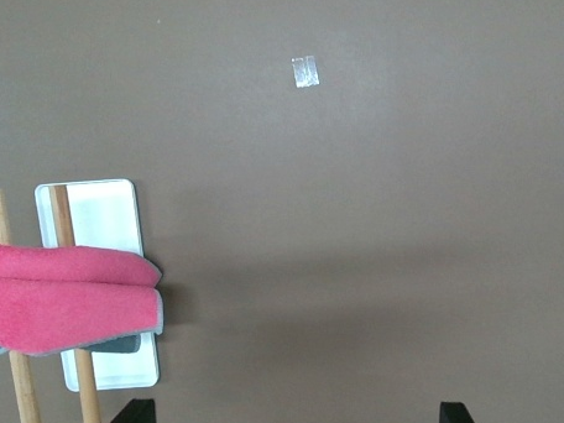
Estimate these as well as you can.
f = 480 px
camera to the point at 213,6 distance pls
In centimeters, please.
Answer: 51.3
Looking at this photo, what's the depth of the point at 318,210, in centimeters?
Answer: 52.8
Depth estimate for the point at 448,281, please. In centimeters, please.
Answer: 52.5
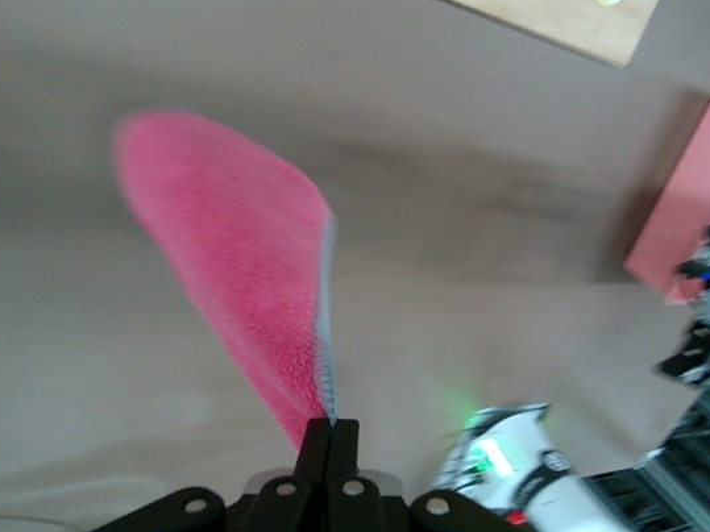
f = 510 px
camera to the point at 610,344 distance pls
In centimeters, please.
Answer: 103.4
Looking at this photo, what's the depth of the point at 194,109, in centimeters?
Answer: 48.2
Depth estimate for the point at 389,111, please. In centimeters, please.
Answer: 56.3
